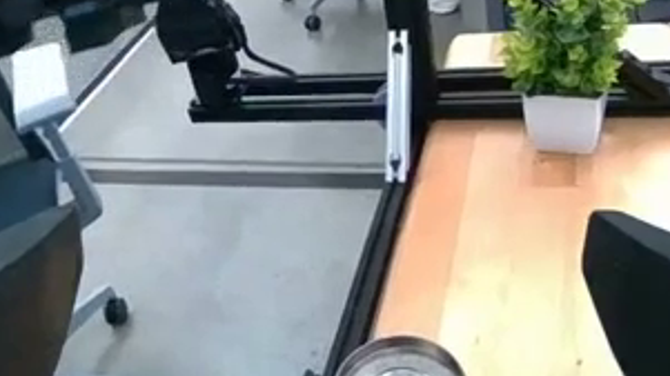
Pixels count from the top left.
What depth does the camera see pixel x=30, y=234 at?
0.09 m
Is pixel x=221, y=163 in excess of 5.6 m from the lens? Reply YES or NO.
NO
Estimate the true distance between pixel x=72, y=136 and pixel x=214, y=147.
0.63 m
Quick one: depth of pixel x=72, y=136?
2.63 m
